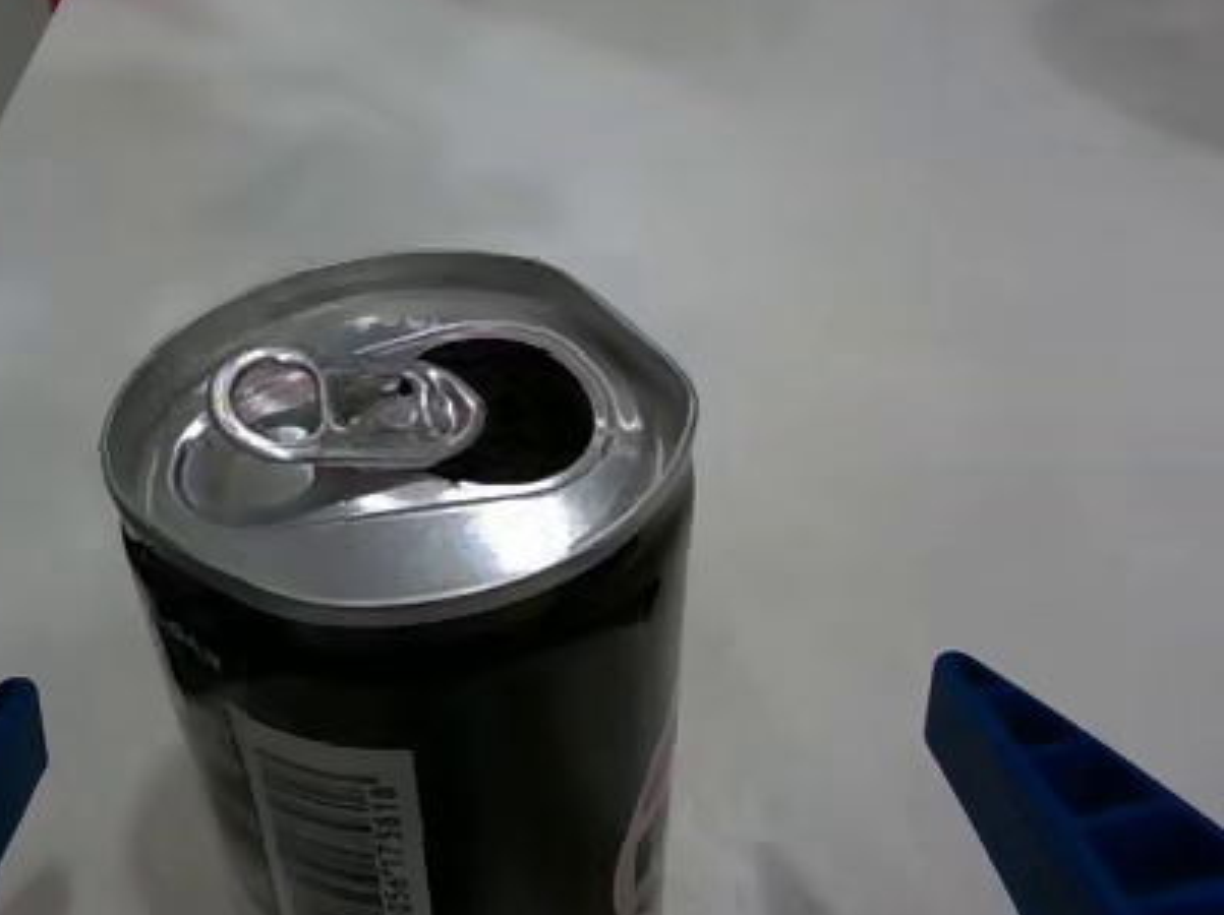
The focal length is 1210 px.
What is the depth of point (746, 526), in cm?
23.9
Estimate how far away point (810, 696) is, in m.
0.203
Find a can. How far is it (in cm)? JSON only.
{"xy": [416, 608], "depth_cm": 8.7}
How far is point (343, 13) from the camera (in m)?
0.496
